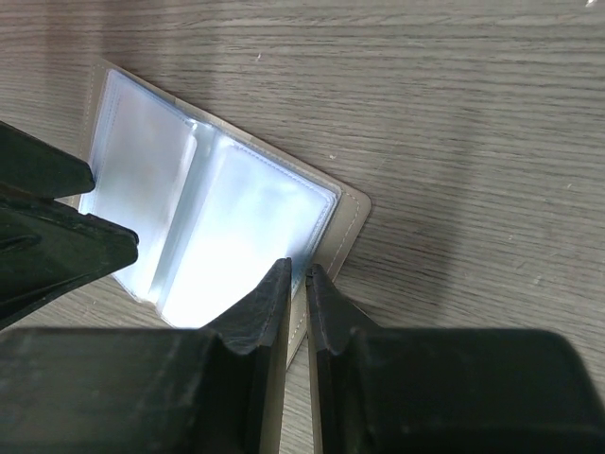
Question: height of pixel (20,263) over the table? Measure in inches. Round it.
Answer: About 3 inches.

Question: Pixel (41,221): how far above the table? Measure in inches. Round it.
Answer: About 3 inches.

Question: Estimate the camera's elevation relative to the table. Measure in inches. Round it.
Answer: About 5 inches.

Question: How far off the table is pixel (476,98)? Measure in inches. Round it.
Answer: About 0 inches.

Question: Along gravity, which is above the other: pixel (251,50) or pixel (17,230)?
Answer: Pixel (17,230).

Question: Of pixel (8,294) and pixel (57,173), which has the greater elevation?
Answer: Pixel (8,294).

